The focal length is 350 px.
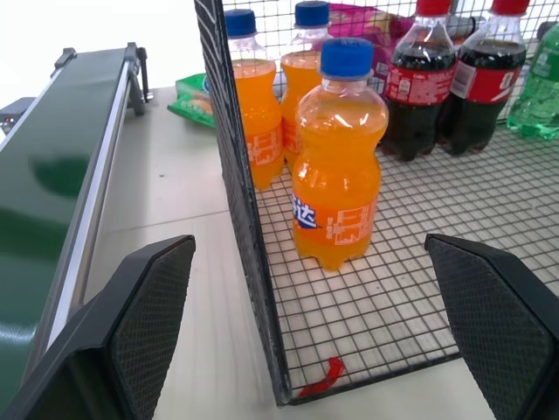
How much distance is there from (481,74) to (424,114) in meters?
0.060

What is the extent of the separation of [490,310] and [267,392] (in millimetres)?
164

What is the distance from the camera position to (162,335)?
3.04 inches

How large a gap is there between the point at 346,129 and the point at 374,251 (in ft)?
0.415

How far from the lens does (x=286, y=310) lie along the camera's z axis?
249 millimetres

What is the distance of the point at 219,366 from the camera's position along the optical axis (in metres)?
0.217

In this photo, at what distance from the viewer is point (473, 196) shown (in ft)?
1.103

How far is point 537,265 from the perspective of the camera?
265 mm

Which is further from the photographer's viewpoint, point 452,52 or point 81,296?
point 452,52

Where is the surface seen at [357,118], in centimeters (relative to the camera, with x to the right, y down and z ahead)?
(4.5, -5.3, 19.8)

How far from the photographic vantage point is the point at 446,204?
1.076 ft

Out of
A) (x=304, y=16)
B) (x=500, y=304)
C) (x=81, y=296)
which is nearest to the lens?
(x=500, y=304)

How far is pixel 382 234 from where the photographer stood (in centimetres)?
30.2

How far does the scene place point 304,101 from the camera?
8.34 inches

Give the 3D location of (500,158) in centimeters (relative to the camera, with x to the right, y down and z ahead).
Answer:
(25.1, -5.9, 38.6)

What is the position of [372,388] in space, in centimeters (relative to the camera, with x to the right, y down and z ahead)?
(5.5, 10.5, 20.3)

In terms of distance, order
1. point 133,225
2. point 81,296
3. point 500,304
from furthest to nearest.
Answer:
point 133,225, point 81,296, point 500,304

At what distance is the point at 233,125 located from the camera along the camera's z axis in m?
0.129

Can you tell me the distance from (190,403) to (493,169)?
368mm

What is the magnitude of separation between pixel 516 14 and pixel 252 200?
1.080ft

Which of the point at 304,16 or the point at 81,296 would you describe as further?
the point at 304,16

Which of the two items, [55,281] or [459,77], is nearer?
[55,281]

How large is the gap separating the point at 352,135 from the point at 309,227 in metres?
0.075
